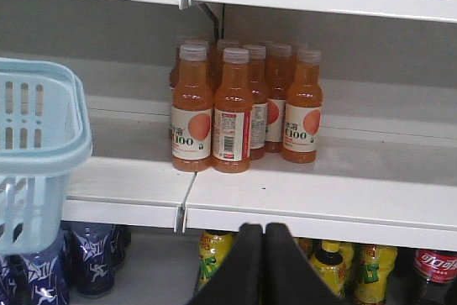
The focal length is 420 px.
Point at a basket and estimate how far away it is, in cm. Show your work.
Position in the image: (44, 135)
Edge pixels: (44, 61), (44, 248)
Apparent size = 248 - 61 = 187 px
Physical size ≈ 21.5 cm
Distance from the camera = focal length · physical size / apparent size = 420 · 21.5 / 187 = 48.3 cm
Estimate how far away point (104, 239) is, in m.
0.786
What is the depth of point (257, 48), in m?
0.688
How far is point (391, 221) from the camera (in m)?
0.586
